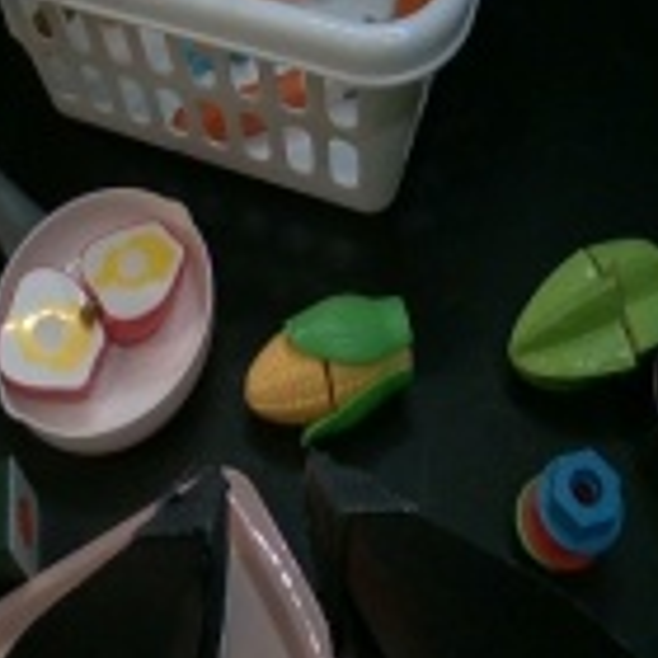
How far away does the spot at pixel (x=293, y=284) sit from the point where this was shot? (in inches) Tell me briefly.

It's roughly 15.8 inches from the lens.

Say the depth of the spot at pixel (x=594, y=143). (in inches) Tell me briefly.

Approximately 17.0 inches.

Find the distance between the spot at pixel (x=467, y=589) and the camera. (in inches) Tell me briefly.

Close to 3.6 inches.

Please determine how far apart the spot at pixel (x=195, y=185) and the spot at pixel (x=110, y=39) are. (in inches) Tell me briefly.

Estimated: 3.0 inches.

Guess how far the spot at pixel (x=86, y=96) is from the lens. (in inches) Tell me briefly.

Roughly 17.2 inches from the viewpoint.

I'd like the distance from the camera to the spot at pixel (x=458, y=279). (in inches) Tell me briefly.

It's roughly 15.6 inches from the lens.

